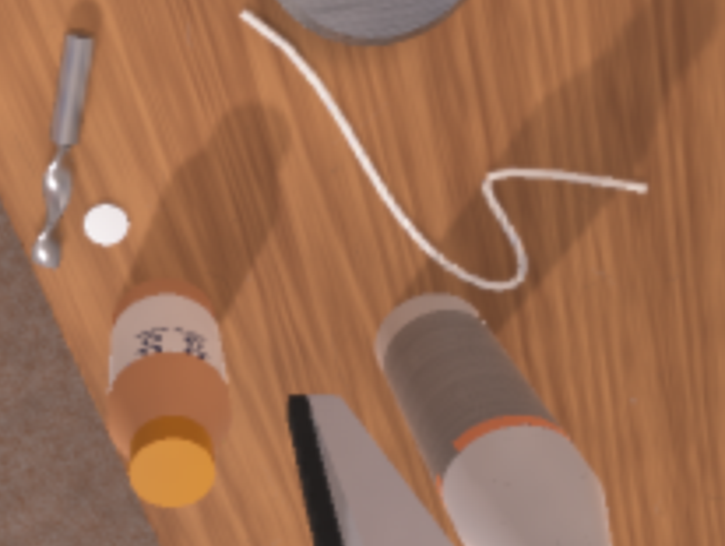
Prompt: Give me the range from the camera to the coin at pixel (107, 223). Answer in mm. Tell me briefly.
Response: The coin at pixel (107, 223) has a depth from the camera of 344 millimeters.

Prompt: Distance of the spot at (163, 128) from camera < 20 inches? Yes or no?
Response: yes

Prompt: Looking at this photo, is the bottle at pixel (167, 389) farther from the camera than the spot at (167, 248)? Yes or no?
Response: no

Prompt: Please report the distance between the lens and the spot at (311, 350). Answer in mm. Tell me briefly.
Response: The spot at (311, 350) is at a depth of 400 millimeters.

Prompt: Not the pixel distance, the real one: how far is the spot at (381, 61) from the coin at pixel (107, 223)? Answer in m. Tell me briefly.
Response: The distance from the spot at (381, 61) to the coin at pixel (107, 223) is 0.131 meters.

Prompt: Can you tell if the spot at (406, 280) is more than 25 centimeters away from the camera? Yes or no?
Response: yes

